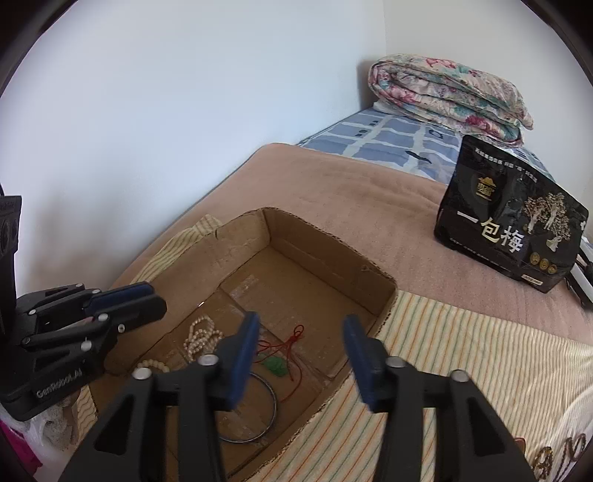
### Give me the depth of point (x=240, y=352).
I'd say 81 millimetres.

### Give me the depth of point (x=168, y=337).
I'd say 206 millimetres.

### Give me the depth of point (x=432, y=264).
I'd say 250 millimetres.

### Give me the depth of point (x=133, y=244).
I'd say 307 millimetres.

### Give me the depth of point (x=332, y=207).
I'd say 338 millimetres.

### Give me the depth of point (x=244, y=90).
I'd say 362 millimetres.

